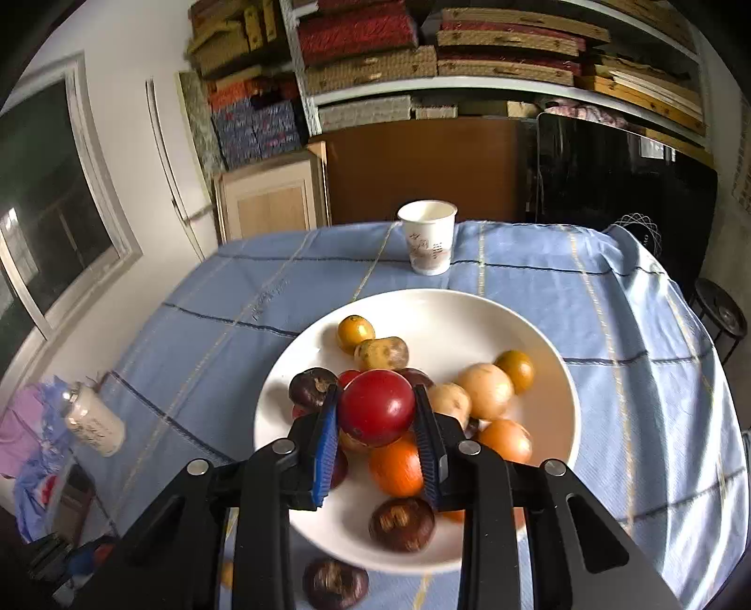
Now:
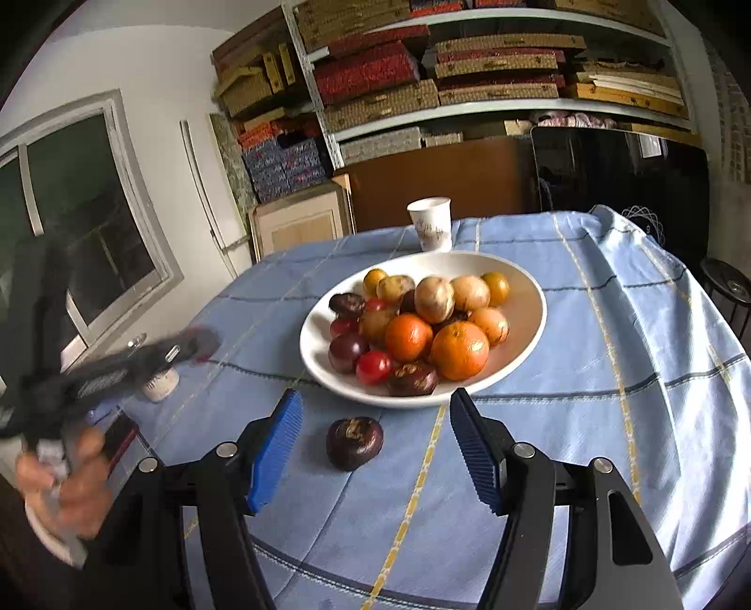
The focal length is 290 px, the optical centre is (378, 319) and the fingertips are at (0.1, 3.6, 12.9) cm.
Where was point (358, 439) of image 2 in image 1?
[340, 593]
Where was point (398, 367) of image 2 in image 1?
[384, 509]
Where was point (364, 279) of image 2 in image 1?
[339, 328]
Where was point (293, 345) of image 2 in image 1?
[245, 417]
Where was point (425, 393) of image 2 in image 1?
[418, 549]
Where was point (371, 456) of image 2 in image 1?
[355, 603]
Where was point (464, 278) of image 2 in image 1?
[481, 374]
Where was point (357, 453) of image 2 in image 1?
[339, 604]
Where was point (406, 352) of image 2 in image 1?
[396, 488]
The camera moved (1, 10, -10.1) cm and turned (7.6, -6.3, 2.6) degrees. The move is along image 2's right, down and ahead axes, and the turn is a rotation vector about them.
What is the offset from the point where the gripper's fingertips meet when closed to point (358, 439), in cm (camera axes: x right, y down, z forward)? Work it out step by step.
Match in image 1: (340, 593)
Lens distortion: too large to triangulate
Depth by eye ≈ 19.8 cm
Right of the camera ≈ -1.4 cm
Down from the camera ≈ 8.7 cm
From the fingertips = (right, down, depth) − fingertips = (-1.4, 8.7, 19.8) − (0.1, 3.6, 12.9) = (-1.5, 5.1, 6.9) cm
If I closed now, would that point be between the fingertips? no
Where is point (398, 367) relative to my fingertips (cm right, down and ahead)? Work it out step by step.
Match in image 1: (384, 509)
Lens distortion: too large to triangulate
Depth by eye ≈ 24.0 cm
Right of the camera = (x − centre x) × depth / focal length = (398 − 378) × 24.0 / 290 = 1.7 cm
Down from the camera = (y − centre y) × depth / focal length = (367 − 319) × 24.0 / 290 = 4.0 cm
From the fingertips = (right, down, depth) − fingertips = (1.7, 4.0, 24.0) − (0.1, 3.6, 12.9) = (1.6, 0.4, 11.1) cm
If I closed now, would that point be between the fingertips? no
